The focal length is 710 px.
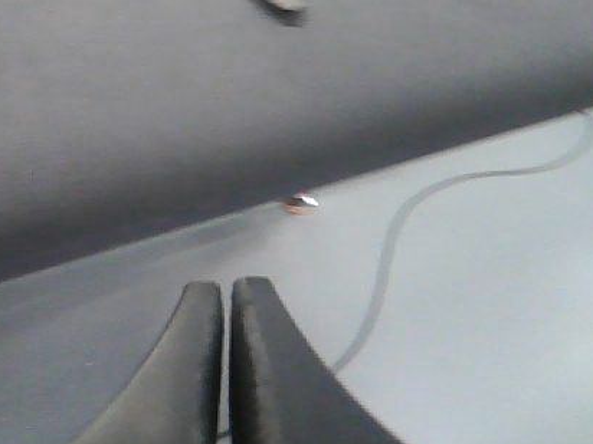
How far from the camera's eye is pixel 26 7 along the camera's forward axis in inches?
26.40

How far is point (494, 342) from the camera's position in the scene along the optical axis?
1.553 meters

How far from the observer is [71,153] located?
523 mm

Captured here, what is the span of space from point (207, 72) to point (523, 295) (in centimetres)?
121.7

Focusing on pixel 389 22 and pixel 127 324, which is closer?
pixel 389 22

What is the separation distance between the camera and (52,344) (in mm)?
1370

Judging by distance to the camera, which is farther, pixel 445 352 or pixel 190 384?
pixel 445 352

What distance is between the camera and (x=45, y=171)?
1.655ft

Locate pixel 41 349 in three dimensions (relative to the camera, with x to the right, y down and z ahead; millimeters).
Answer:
(-489, 246, 1359)

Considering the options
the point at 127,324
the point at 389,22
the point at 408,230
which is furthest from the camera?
the point at 408,230

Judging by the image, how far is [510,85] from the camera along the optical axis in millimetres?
695

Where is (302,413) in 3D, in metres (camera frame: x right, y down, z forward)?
(0.001, 0.021, 0.080)

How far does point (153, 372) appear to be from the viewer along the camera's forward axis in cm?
8.9

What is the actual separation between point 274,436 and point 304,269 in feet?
5.103

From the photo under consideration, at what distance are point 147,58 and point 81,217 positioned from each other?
213mm

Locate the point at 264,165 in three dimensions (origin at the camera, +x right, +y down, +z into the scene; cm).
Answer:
(-2.5, -4.4, 55.5)

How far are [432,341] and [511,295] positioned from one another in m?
0.245

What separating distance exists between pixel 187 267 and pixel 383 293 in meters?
0.433

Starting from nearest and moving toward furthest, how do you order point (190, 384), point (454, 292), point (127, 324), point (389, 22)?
point (190, 384), point (389, 22), point (127, 324), point (454, 292)

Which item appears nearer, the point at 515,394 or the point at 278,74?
the point at 278,74

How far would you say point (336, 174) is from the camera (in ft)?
1.939

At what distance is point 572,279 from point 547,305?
11.8cm

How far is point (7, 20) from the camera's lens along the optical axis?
0.647 meters
